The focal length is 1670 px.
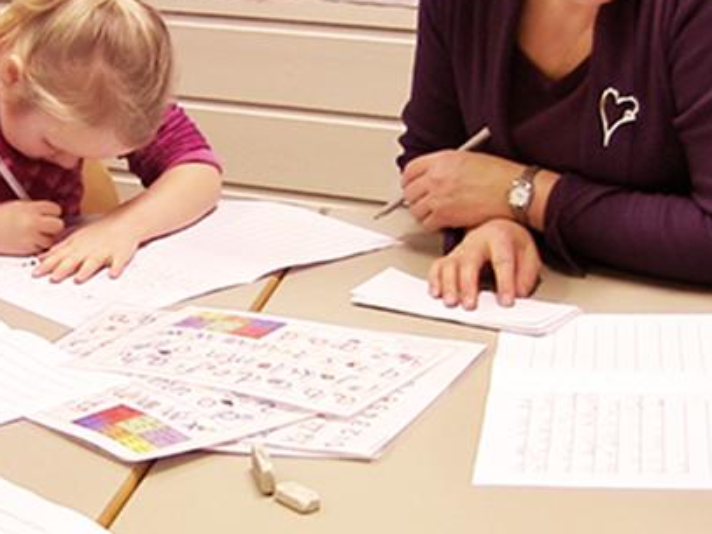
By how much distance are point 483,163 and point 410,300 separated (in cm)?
24

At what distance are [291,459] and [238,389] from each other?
0.15m

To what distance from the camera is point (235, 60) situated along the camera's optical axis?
10.4 feet

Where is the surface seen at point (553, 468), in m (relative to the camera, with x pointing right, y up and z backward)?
(0.17, -0.17, -1.49)

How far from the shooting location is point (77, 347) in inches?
69.5

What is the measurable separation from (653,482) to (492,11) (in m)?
0.80

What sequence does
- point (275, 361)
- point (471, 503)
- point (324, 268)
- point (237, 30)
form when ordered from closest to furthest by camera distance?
point (471, 503) < point (275, 361) < point (324, 268) < point (237, 30)

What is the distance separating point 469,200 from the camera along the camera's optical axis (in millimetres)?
2027

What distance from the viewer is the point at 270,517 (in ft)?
4.61

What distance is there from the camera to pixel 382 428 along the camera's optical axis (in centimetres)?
156

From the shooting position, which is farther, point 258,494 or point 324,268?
point 324,268

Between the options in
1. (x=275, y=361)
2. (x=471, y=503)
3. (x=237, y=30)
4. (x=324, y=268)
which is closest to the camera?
(x=471, y=503)

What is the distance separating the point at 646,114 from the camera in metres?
1.96

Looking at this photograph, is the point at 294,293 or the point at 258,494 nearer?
the point at 258,494

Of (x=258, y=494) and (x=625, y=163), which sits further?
(x=625, y=163)

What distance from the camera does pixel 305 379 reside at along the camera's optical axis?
5.46 feet

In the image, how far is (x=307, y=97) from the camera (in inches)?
123

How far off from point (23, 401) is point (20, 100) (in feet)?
1.90

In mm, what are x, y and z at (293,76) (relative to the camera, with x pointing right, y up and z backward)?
(-117, 356, -3118)

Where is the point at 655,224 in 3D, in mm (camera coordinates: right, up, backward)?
(332, 48, -1914)

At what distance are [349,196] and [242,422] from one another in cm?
163

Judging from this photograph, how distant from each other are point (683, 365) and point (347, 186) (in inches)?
59.6

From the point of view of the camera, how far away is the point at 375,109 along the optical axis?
10.0 ft
